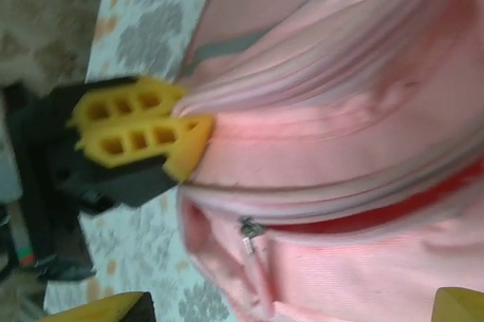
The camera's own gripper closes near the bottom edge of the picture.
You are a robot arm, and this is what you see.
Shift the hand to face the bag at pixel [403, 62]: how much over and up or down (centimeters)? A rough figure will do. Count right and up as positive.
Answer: 4, 4
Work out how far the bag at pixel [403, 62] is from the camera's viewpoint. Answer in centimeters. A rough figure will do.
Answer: 13
